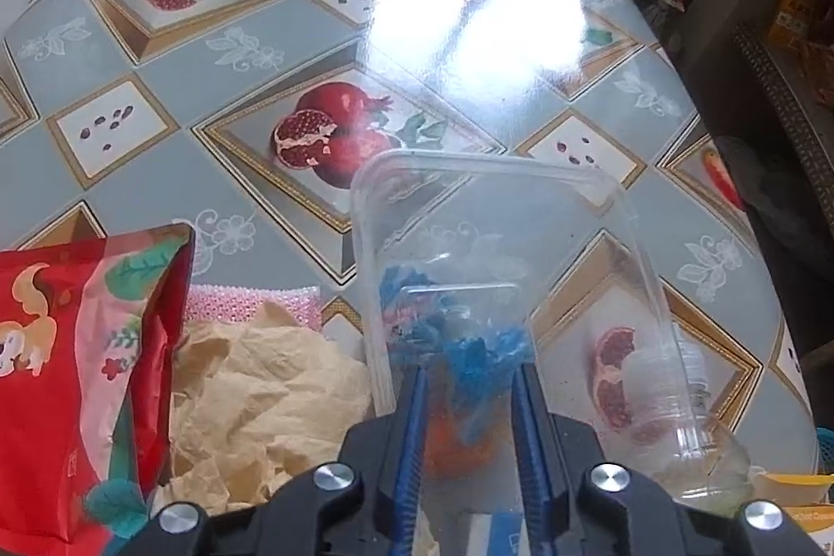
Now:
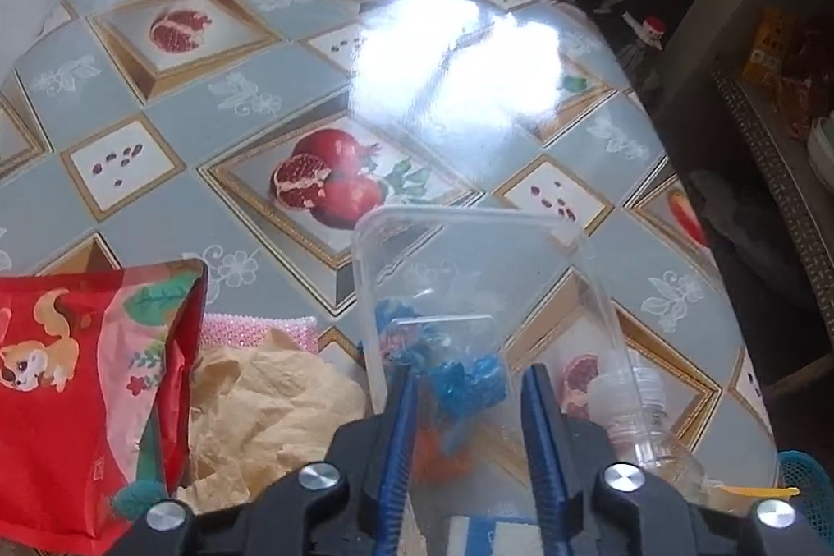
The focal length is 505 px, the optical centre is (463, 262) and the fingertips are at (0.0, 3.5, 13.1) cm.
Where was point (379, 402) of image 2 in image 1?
[382, 385]
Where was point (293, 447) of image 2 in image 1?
[286, 438]
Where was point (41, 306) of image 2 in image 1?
[20, 283]
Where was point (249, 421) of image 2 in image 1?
[237, 408]
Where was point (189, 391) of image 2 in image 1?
[171, 373]
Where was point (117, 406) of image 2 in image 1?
[92, 393]
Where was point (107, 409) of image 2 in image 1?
[83, 395]
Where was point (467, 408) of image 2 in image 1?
[489, 389]
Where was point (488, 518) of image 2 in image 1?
[512, 515]
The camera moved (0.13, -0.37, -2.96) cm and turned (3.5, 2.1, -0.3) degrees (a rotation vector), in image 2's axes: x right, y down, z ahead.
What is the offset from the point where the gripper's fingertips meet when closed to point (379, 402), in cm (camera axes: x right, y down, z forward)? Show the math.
In image 1: (382, 385)
Lens distortion: too large to triangulate
Estimated depth ≈ 18.8 cm
Right of the camera ≈ -3.3 cm
Down from the camera ≈ 5.4 cm
Offset = (right, down, depth) - fingertips = (-3.3, 5.4, 18.8) - (0.0, 3.5, 13.1) = (-3.3, 1.9, 5.7) cm
Is that point where the fingertips would close? no
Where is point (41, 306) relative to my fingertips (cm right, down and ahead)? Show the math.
In image 1: (20, 283)
Lens distortion: too large to triangulate
Estimated depth ≈ 18.6 cm
Right of the camera ≈ -21.1 cm
Down from the camera ≈ 2.2 cm
Offset = (right, down, depth) - fingertips = (-21.1, 2.2, 18.6) - (0.0, 3.5, 13.1) = (-21.1, -1.3, 5.5) cm
Is that point where the fingertips would close? no
